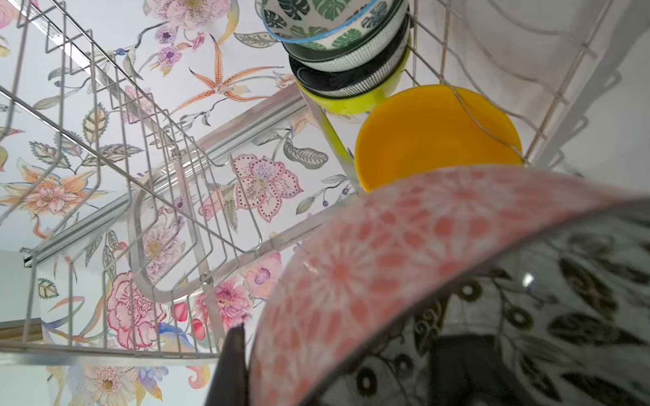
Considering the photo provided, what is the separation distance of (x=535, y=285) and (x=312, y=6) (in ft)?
0.873

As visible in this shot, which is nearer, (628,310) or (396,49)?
(628,310)

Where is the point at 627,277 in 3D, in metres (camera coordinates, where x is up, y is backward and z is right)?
(-0.018, -0.116, 0.081)

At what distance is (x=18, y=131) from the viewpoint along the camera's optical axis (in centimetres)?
44.7

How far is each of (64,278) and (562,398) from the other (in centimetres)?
96.8

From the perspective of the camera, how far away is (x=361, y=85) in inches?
11.39

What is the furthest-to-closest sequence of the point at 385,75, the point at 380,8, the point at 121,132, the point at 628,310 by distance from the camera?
1. the point at 121,132
2. the point at 385,75
3. the point at 380,8
4. the point at 628,310

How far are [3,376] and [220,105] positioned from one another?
73.47 inches

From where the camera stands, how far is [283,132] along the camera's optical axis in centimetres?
76.7

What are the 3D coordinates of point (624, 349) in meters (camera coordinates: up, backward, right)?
(-0.038, -0.125, 0.084)

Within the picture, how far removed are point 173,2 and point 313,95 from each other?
27.6 cm

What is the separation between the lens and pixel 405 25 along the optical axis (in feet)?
0.902

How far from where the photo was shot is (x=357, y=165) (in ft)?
0.921

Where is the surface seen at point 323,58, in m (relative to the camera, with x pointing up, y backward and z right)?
(0.108, -0.260, -0.002)

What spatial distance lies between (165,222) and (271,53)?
1.481 feet

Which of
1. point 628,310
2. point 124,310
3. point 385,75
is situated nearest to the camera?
point 628,310

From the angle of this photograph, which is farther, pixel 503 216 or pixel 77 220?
pixel 77 220

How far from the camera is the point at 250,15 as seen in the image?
0.498 meters

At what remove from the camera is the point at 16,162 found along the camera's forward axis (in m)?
0.497

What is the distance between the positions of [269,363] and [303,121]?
0.728 m

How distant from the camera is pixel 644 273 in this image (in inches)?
4.44

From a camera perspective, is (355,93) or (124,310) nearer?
(355,93)

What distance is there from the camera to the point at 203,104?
0.623 m
